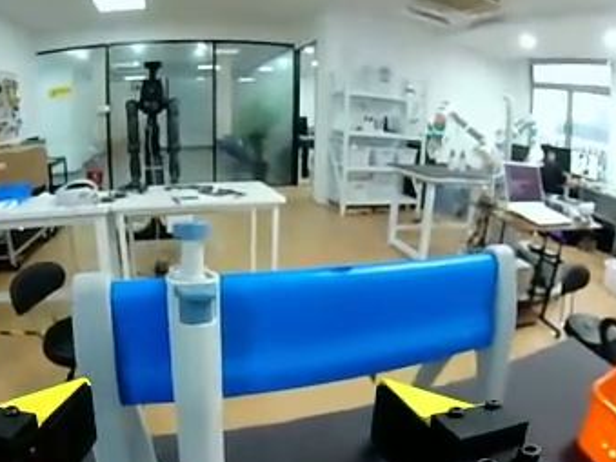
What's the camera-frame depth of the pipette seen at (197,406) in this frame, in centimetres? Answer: 16
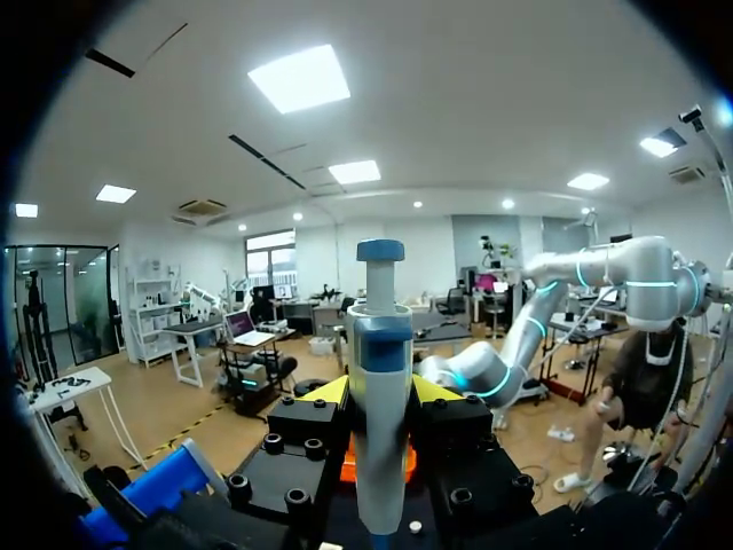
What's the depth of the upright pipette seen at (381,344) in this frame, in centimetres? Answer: 8
